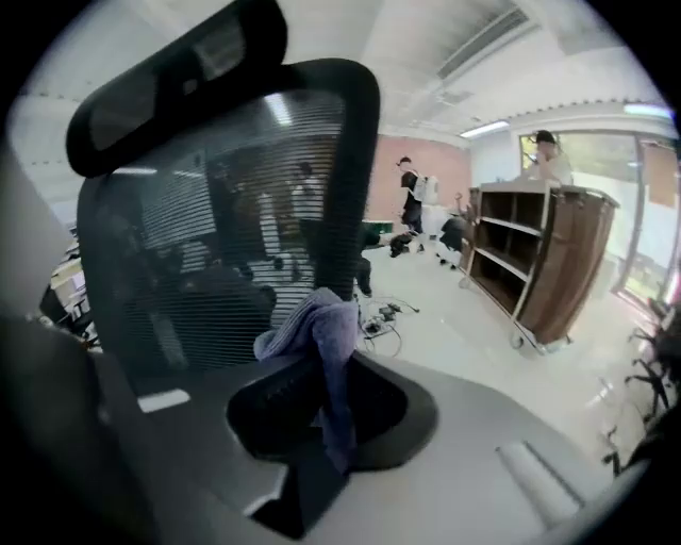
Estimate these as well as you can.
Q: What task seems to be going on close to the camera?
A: An office chair seems to be being wiped down with a cloth.
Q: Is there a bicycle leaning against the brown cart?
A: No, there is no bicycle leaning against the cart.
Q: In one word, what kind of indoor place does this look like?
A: Office
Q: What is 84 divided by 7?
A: It is 12.
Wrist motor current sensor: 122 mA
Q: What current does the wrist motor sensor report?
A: The wrist motor sensor reports 122 mA.
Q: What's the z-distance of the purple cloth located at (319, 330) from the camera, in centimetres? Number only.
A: 8.7
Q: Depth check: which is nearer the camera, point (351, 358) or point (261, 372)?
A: point (261, 372)
